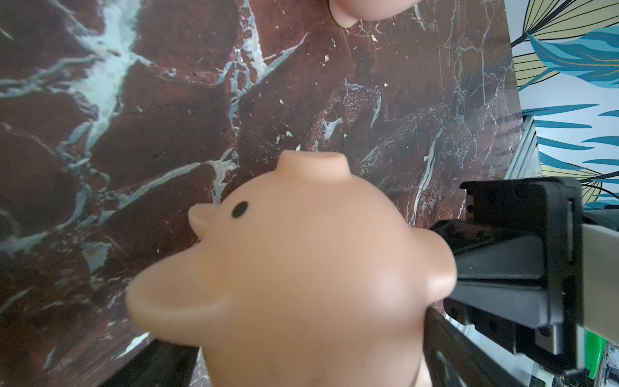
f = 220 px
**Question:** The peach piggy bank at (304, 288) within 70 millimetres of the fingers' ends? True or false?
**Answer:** True

